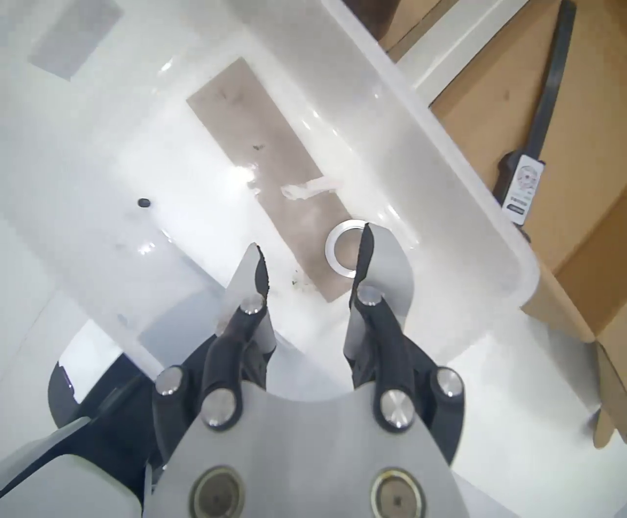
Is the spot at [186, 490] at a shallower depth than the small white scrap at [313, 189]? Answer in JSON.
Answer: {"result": true}
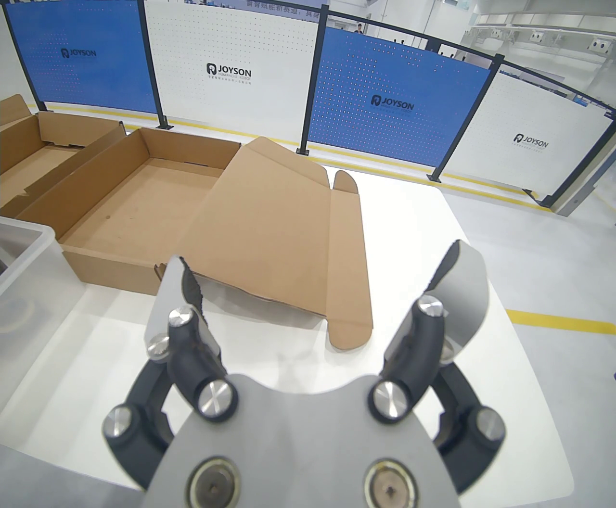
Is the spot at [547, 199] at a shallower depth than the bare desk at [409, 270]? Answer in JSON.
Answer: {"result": false}
